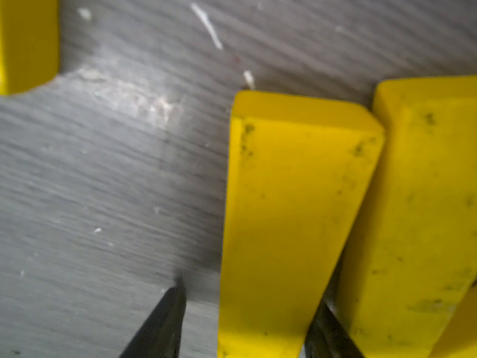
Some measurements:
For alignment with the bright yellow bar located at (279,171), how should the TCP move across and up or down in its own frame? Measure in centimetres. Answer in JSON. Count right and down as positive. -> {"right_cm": 0.5, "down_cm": -6.3}
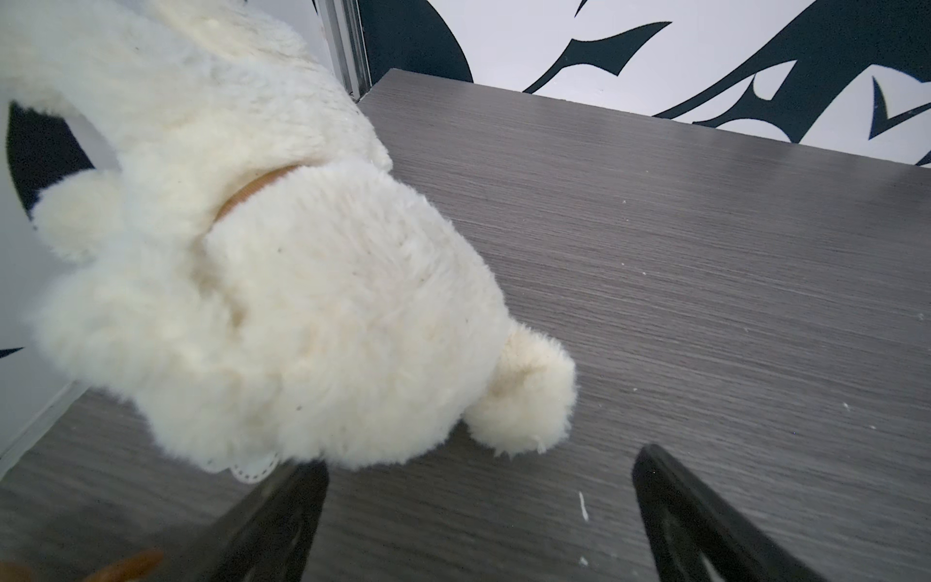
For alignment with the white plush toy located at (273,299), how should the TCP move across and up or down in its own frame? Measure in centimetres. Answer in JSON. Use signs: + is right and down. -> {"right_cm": -5.1, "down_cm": -4.7}
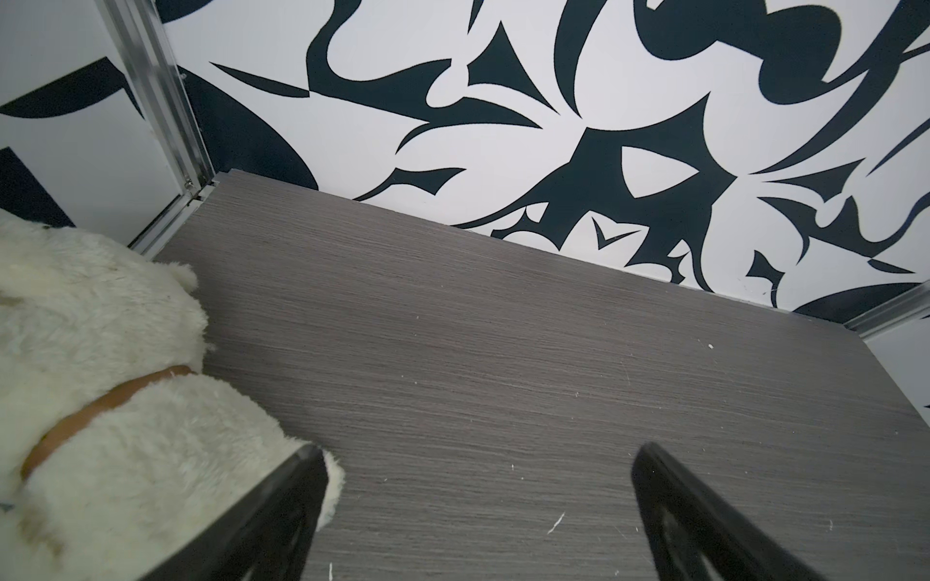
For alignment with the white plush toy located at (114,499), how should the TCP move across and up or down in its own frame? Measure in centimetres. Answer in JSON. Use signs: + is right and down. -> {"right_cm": -17.3, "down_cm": 7.1}
